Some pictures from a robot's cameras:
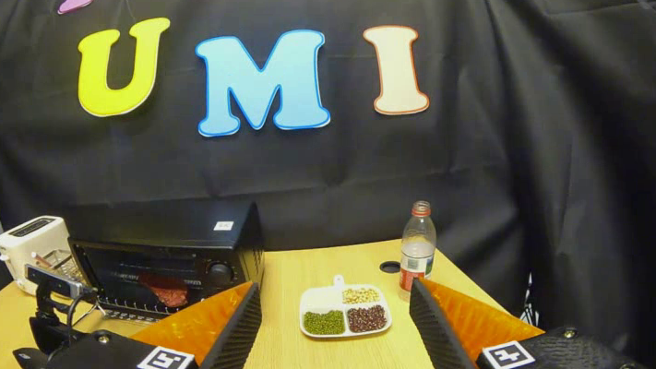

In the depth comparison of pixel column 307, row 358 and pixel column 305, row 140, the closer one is pixel column 307, row 358.
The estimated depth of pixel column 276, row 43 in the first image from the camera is 70.8 cm.
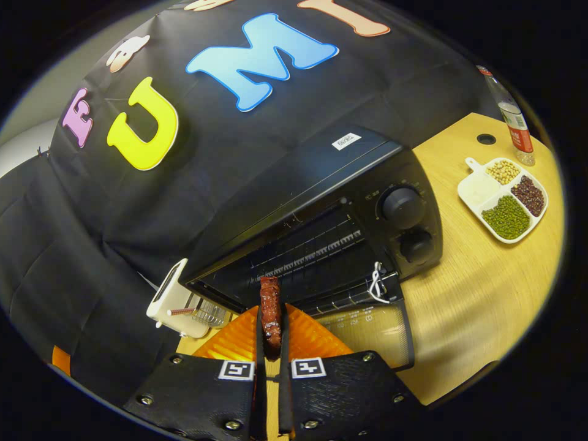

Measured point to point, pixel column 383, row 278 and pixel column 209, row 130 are 52.2 cm apart.
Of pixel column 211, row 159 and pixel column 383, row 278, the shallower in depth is pixel column 383, row 278.
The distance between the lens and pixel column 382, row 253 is 18.3 cm.
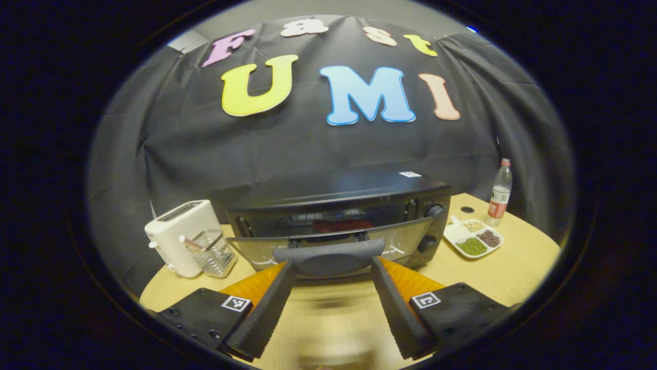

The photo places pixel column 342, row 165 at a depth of 57.8 cm.
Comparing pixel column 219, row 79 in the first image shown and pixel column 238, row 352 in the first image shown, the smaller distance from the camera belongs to pixel column 238, row 352 in the first image shown.
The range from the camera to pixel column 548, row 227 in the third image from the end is 70.6 cm.
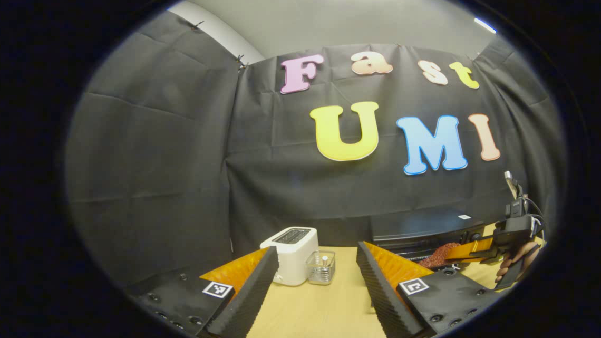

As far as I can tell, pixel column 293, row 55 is 105.1 cm from the camera.
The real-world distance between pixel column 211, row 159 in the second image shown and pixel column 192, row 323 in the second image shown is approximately 48.3 cm.
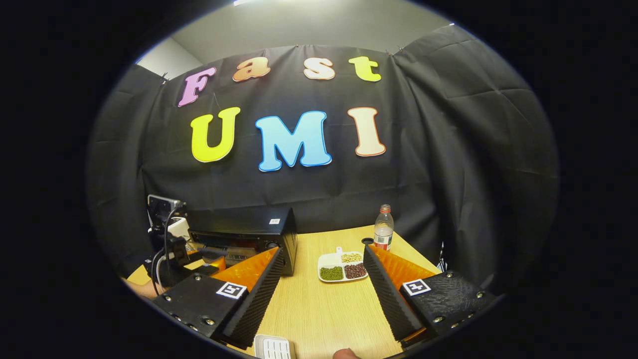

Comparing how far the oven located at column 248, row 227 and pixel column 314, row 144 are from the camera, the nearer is the oven located at column 248, row 227.
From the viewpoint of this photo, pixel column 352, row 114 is 75.7 cm away.
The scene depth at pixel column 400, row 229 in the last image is 74.2 cm.
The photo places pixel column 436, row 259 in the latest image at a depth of 70.6 cm.
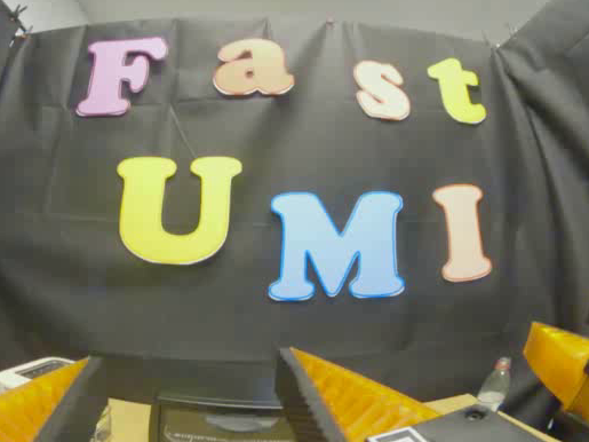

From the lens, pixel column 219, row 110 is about 106.9 cm away.
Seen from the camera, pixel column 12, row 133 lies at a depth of 88.6 cm.
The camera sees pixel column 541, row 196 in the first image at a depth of 72.4 cm.
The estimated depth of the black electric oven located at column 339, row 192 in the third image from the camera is 24.3 cm.
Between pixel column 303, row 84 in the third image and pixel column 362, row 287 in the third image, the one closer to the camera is pixel column 362, row 287 in the third image.
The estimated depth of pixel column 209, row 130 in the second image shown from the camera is 43.4 cm.
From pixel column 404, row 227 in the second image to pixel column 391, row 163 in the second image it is 5.8 cm.
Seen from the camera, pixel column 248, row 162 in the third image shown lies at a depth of 54.0 cm.
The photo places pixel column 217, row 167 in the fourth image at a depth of 79.4 cm.
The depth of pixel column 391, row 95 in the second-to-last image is 79.6 cm.
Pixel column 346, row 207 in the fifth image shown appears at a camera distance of 74.3 cm.
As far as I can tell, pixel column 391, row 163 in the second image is 12.1 cm from the camera.
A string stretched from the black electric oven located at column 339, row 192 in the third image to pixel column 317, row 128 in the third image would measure 39.5 cm.
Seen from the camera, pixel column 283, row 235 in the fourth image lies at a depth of 53.2 cm.
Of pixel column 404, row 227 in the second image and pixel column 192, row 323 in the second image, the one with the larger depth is pixel column 192, row 323 in the second image.
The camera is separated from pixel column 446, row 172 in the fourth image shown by 58.5 cm.
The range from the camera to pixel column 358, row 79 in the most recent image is 116.6 cm.
